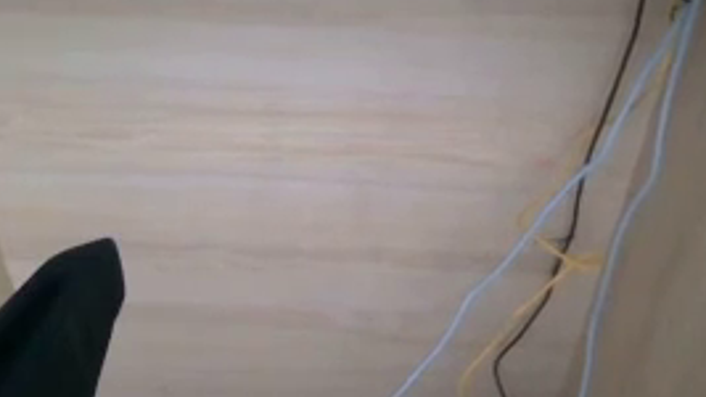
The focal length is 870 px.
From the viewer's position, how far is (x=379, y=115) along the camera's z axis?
0.979 m

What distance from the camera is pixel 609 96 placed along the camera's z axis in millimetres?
957

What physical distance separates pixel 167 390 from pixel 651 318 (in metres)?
0.705

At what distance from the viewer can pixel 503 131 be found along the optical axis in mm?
989

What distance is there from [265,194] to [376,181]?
13.1 centimetres

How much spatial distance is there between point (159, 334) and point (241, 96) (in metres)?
0.403

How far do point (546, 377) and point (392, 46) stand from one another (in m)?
0.566

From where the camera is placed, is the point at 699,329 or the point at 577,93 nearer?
the point at 699,329

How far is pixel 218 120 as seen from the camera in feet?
3.229

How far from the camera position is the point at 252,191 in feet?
3.430

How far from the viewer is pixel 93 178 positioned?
1037mm

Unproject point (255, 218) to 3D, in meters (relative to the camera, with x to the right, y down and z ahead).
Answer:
(-0.116, 0.028, 1.072)

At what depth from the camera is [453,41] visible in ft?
3.025

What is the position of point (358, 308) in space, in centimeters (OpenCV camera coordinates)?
(0.9, 14.9, 116.9)

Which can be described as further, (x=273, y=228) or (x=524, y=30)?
(x=273, y=228)

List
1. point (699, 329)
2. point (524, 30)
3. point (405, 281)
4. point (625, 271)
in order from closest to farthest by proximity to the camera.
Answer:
point (699, 329) < point (524, 30) < point (625, 271) < point (405, 281)

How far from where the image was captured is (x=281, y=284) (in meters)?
1.141

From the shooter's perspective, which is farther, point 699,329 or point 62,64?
point 62,64

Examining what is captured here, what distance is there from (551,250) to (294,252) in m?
0.319

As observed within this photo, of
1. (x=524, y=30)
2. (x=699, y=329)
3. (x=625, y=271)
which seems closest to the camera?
(x=699, y=329)

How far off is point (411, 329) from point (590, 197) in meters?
0.315

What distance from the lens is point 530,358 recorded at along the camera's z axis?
1.212 m

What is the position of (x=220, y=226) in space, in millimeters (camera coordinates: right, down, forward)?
(-158, 37, 1079)
